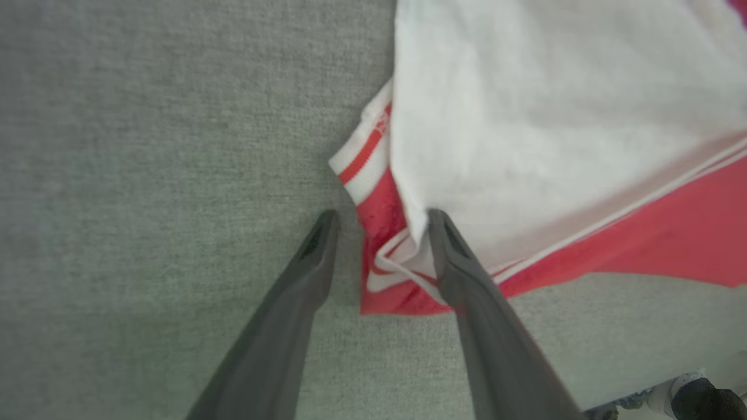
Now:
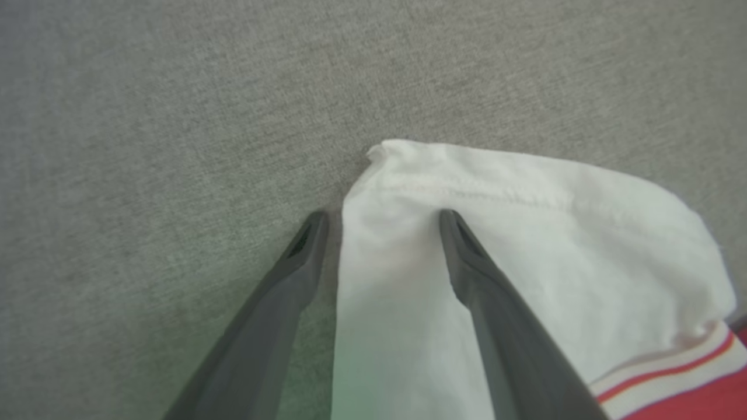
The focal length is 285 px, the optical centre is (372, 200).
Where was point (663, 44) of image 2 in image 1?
out of view
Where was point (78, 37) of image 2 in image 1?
out of view
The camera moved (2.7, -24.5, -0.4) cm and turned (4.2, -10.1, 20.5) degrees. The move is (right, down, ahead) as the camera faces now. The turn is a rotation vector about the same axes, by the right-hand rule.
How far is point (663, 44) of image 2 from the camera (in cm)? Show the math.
Same point in image 1: out of view, so can't triangulate
Depth ~ 10.6 cm
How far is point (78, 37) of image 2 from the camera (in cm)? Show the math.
Same point in image 1: out of view, so can't triangulate
Depth ~ 9.0 cm
